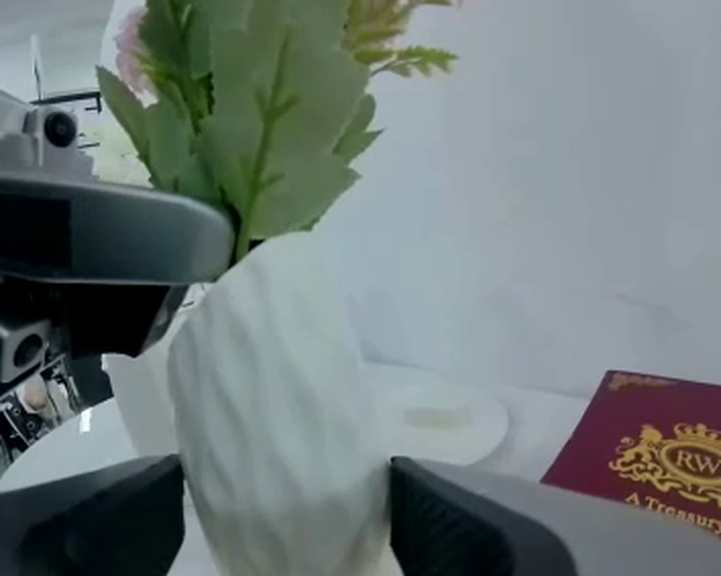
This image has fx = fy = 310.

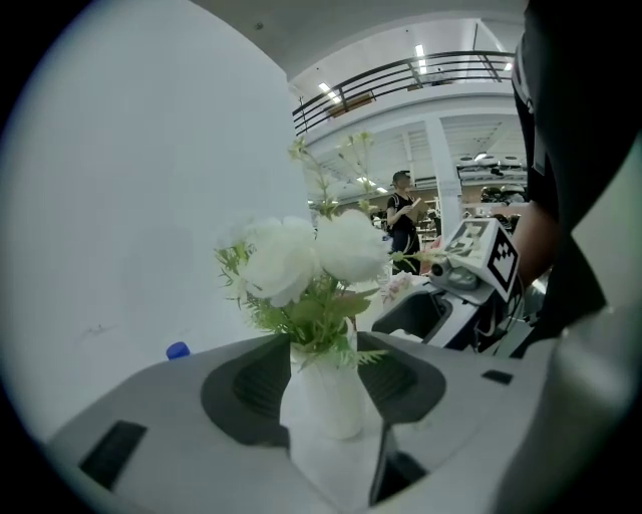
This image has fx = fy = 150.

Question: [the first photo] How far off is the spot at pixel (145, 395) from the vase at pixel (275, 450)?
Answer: 0.225 m.

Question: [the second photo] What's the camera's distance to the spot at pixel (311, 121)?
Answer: 2.476 m.

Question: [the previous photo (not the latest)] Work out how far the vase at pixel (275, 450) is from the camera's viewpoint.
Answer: 0.066 m.

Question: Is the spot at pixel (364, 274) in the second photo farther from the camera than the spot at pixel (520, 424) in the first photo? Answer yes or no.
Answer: No.

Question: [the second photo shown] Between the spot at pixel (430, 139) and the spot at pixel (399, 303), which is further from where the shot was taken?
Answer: The spot at pixel (430, 139).

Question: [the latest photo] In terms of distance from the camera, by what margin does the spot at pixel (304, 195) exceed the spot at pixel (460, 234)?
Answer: 0.509 m.

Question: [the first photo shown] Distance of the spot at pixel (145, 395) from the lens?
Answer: 0.211 m.

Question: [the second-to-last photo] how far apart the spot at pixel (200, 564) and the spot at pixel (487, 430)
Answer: 0.272 m.

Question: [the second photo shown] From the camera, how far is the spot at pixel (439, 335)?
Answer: 0.115 m.

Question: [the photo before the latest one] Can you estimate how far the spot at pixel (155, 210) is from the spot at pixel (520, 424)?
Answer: 0.340 m.

